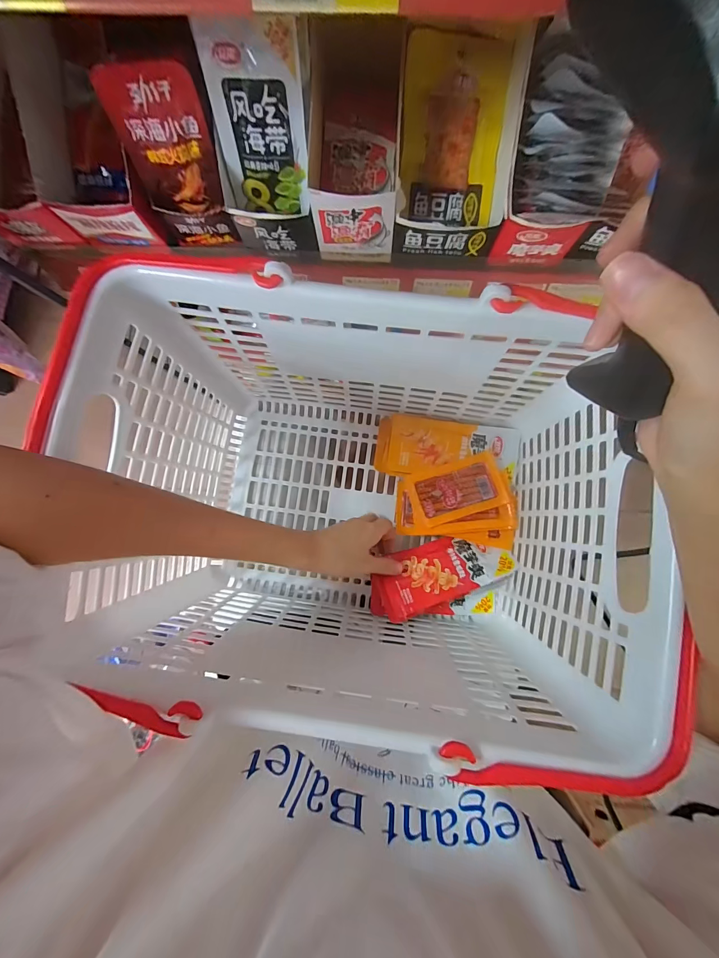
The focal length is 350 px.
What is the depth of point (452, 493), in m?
0.41
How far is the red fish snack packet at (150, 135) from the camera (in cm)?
28.6
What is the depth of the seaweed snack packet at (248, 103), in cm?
27.2
